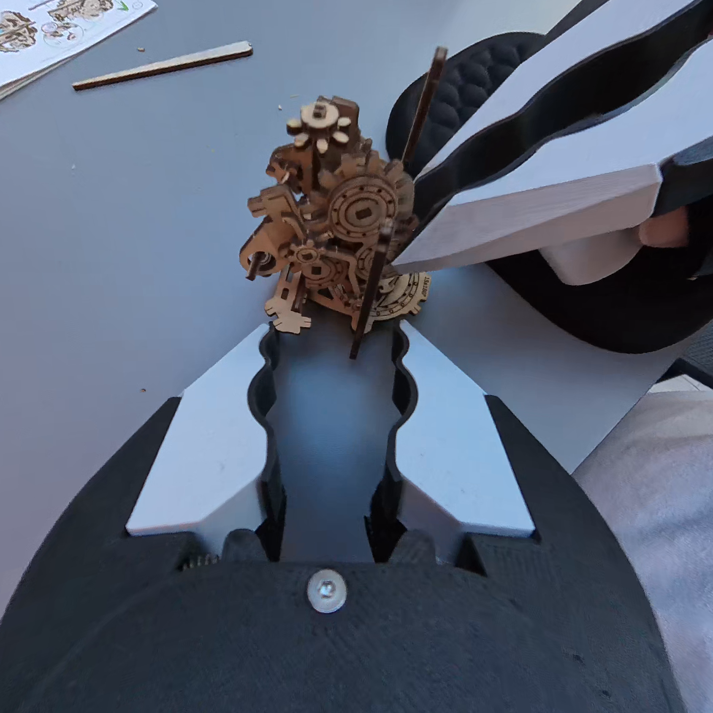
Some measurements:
How far back from pixel (256, 581) is pixel (85, 70) along the optical axis? (in cm) -> 13.9 cm.
